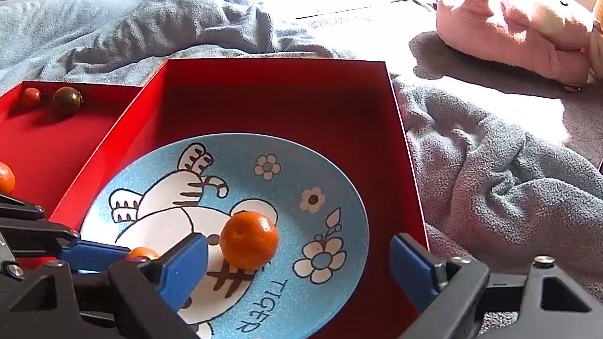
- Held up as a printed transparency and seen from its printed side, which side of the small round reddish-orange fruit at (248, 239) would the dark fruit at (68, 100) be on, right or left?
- Left.
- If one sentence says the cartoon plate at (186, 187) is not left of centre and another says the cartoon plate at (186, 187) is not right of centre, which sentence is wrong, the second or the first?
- The first.
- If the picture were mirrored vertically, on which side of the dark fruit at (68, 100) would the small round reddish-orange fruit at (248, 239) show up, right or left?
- Right.
